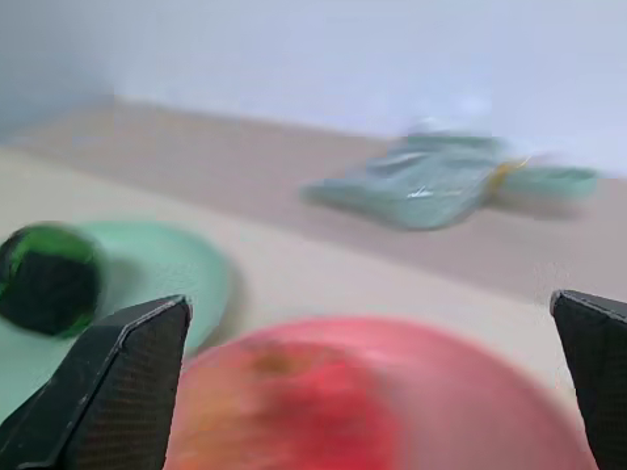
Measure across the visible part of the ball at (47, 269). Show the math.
Real size ≈ 6.2 cm
Edge pixels: (40, 333), (53, 223)
Size in the image = sqrt((53 - 40)^2 + (333 - 223)^2) = 111 px
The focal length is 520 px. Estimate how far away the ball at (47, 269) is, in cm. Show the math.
Distance from the camera = focal length * real size / size in the image = 520 * 6.2 / 111 = 29.0 cm
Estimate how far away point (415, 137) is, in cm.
44.7
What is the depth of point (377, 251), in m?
0.344
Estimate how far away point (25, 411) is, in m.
0.062
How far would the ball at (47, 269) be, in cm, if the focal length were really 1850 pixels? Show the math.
Distance from the camera = focal length * real size / size in the image = 1850 * 6.2 / 111 = 103.3 cm
